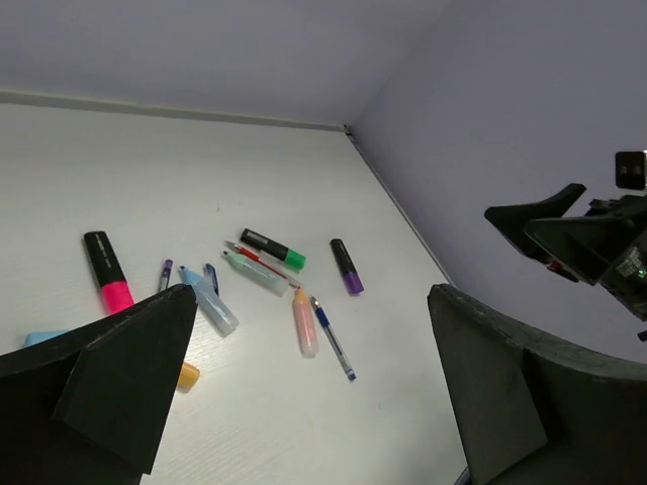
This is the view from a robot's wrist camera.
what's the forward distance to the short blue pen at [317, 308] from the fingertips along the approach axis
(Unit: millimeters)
218 millimeters.
